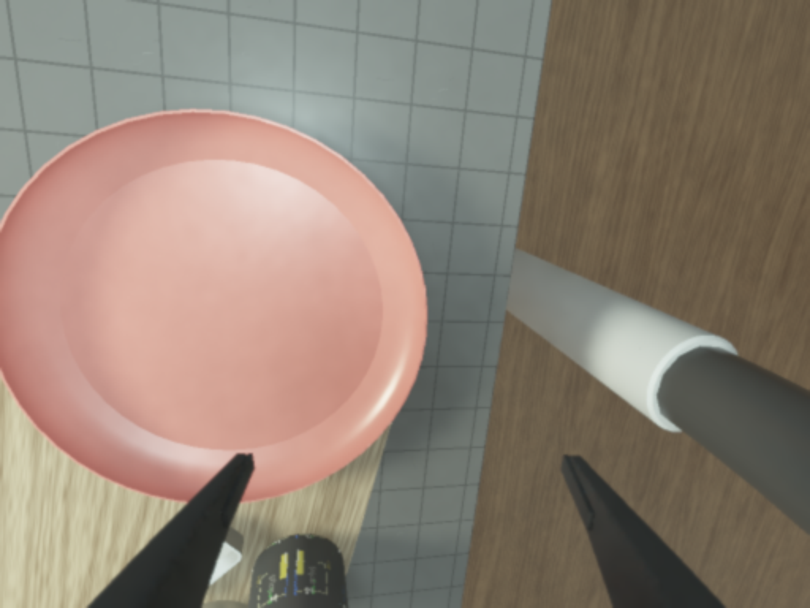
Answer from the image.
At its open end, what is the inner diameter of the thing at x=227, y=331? Approx. 0.250 m.
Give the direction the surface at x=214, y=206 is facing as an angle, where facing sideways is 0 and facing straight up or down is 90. Approx. 90 degrees.
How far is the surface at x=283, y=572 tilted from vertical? Approx. 0 degrees.
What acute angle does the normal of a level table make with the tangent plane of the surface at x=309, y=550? Approx. 0 degrees.
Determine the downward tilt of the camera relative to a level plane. Approx. 69 degrees.
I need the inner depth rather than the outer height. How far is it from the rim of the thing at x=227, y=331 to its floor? Approx. 0.026 m.
